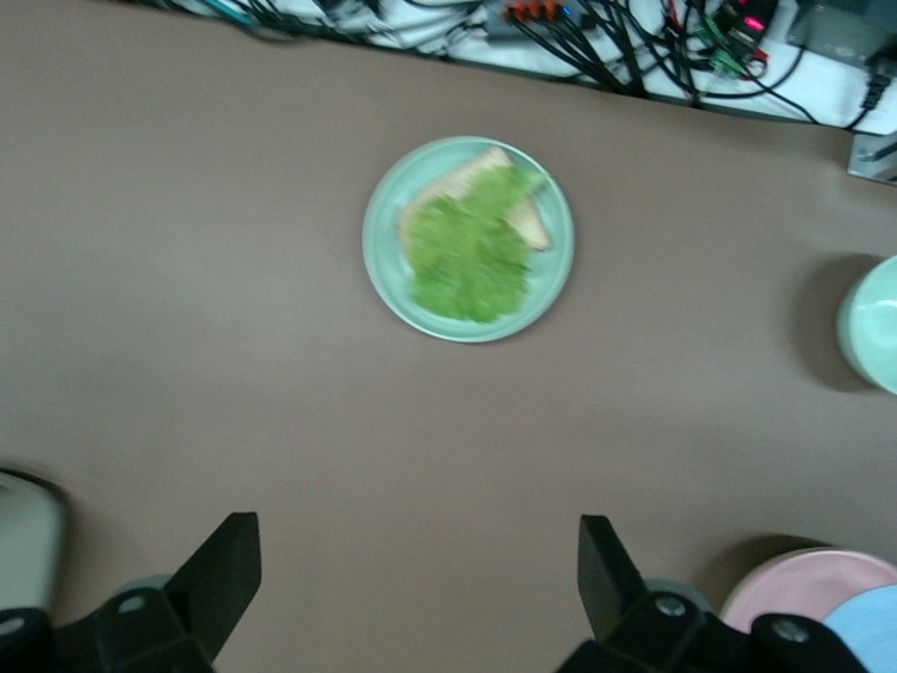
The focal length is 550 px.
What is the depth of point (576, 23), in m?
0.505
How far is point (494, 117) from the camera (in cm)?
52.9
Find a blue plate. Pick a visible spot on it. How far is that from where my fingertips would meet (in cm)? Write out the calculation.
Where the fingertips would meet: pixel (418, 548), depth ≈ 16.4 cm
Blue plate: pixel (435, 160), depth ≈ 51.7 cm
Forward = object depth - fingertip depth = 51.7 - 16.4 = 35.3 cm
Right of the fingertips ≈ -0.7 cm
Down from the fingertips ≈ -23.6 cm
Total distance = √(forward² + right² + down²) = √(35.3² + (-0.7)² + (-23.6)²) = 42.5 cm
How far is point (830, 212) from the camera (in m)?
0.498
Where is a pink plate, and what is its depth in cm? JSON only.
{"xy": [805, 582], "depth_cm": 47.3}
